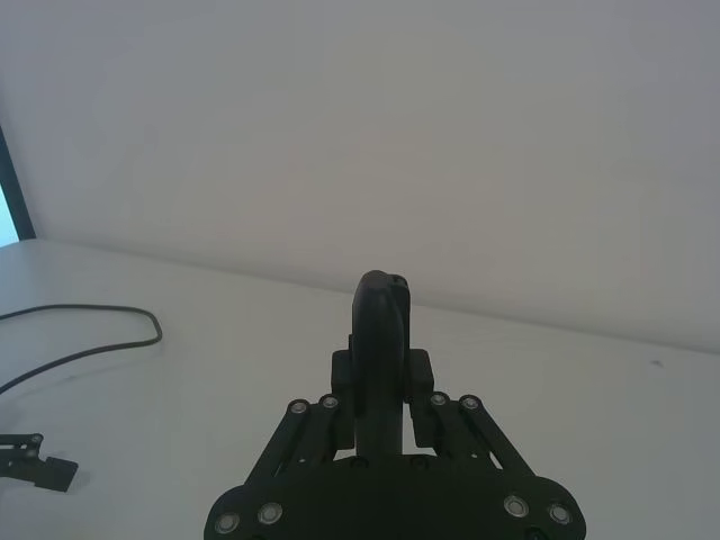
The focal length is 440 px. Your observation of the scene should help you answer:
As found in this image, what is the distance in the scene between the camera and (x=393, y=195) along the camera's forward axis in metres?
0.493

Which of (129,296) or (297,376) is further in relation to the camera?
(129,296)

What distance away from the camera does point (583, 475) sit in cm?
29.7

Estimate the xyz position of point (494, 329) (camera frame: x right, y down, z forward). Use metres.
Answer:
(0.138, 0.062, 0.462)

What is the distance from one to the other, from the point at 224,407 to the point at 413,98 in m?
0.338

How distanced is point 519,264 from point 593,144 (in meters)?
0.140

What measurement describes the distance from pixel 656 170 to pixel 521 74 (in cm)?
15.4

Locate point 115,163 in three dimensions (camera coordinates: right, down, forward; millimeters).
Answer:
(-333, -144, 592)

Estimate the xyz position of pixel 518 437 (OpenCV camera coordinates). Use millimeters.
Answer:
(115, 123, 325)

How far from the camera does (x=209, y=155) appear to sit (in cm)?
54.4

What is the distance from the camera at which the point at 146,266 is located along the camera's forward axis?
60.0cm

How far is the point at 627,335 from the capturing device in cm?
47.4

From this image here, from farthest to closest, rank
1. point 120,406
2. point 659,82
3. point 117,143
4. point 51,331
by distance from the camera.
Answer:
point 117,143
point 51,331
point 659,82
point 120,406

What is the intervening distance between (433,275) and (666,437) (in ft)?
0.871

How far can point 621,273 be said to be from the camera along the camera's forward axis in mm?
453

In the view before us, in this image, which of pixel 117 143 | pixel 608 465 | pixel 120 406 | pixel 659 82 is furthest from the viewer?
pixel 117 143

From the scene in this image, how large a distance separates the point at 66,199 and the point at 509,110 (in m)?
0.621

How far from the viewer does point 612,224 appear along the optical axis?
437 millimetres

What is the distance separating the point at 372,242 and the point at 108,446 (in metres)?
0.328

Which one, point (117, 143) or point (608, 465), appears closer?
point (608, 465)

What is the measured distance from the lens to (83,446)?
0.306 m

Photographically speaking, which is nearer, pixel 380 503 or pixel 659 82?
pixel 380 503

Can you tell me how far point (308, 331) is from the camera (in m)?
0.444
